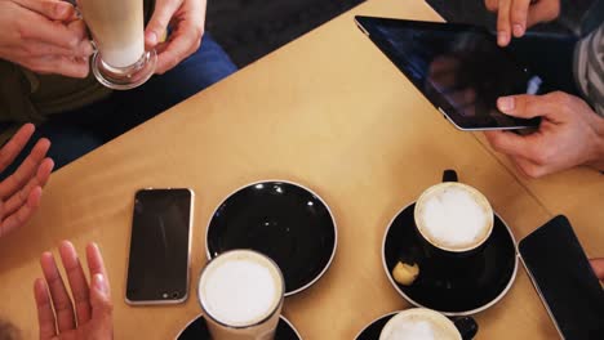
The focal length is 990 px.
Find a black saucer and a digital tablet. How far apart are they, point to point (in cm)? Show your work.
Black saucer: at (278, 229), depth ≈ 112.3 cm
Digital tablet: at (456, 70), depth ≈ 115.2 cm
Difference in the image plane ≈ 27.8 cm
Depth difference = 115.2 - 112.3 = 2.9 cm
Total distance = √(difference in the image plane² + depth difference²) = √(27.8² + 2.9²) = 28.0 cm
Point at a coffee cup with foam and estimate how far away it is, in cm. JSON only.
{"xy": [453, 217], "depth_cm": 105.2}
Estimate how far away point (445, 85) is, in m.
1.131
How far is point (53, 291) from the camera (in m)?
1.039
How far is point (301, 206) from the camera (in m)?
1.131
